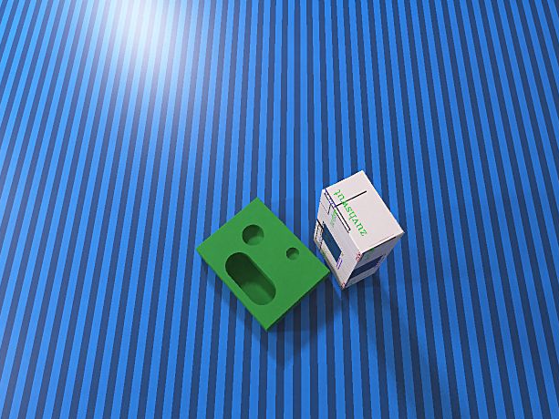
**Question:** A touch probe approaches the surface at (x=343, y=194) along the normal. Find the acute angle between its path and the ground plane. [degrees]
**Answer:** 90

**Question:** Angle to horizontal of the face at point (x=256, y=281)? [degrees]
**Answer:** 0

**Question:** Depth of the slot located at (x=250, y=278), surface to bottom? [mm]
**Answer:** 20

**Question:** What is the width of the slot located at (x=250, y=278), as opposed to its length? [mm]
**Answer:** 28

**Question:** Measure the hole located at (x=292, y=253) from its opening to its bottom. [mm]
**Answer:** 4

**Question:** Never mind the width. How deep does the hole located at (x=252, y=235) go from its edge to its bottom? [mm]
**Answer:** 8

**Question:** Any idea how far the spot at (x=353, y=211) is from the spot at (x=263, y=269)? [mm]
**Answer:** 131

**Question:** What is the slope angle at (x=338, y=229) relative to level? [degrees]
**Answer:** 90

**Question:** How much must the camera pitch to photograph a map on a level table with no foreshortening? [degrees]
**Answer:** 22

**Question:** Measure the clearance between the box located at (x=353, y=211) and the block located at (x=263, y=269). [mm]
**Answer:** 6

